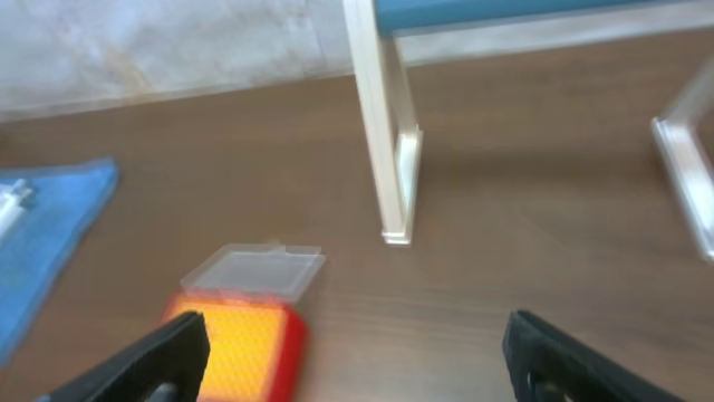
What's the distance between the surface at x=585, y=185 and the box @ x=229, y=328? A rough figure will do.
383 millimetres
the depth at the surface at x=416, y=374? A rough figure will do.
318 millimetres
What's the distance to the box @ x=229, y=328 from the camera position? A rough figure will do.
324 millimetres
In the actual world, the surface at x=416, y=374 is how far from the surface at x=457, y=313? A rough figure will do.
67 millimetres
What is the depth value of the surface at x=585, y=185? A rough figure will do.
384 millimetres
What's the distance from my viewpoint to the surface at x=349, y=136? A rough figure will do.
517 millimetres
Compute the depth of the surface at x=152, y=91 in camera coordinates. A rough figure will do.
706 millimetres
Give an estimate of the distance between the surface at x=349, y=136 and the surface at x=44, y=374. A rough figure will do.
459 millimetres
